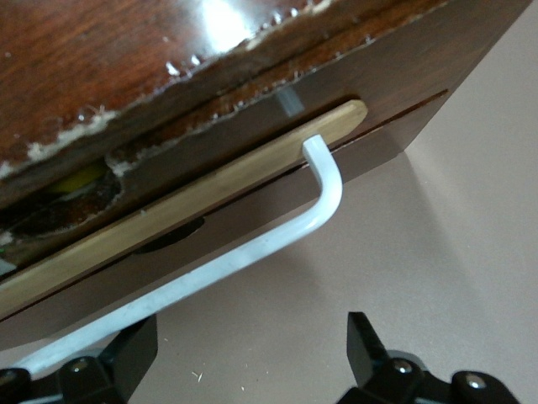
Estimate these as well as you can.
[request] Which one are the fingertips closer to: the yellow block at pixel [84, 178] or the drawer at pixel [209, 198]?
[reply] the drawer
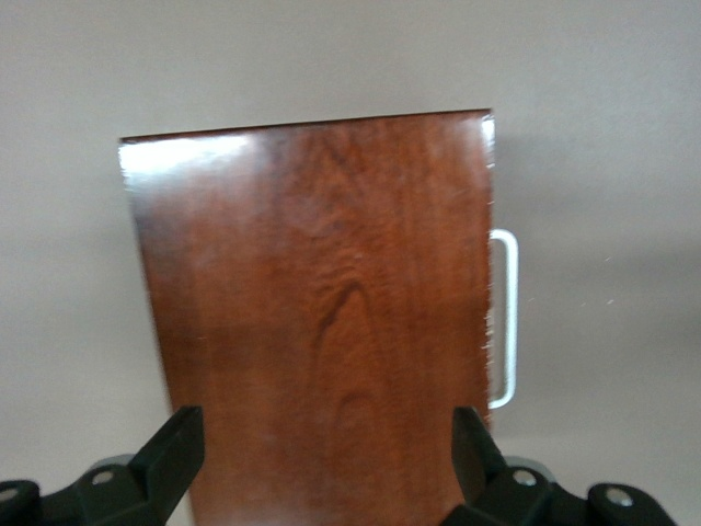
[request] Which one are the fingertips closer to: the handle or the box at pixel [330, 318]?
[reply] the box
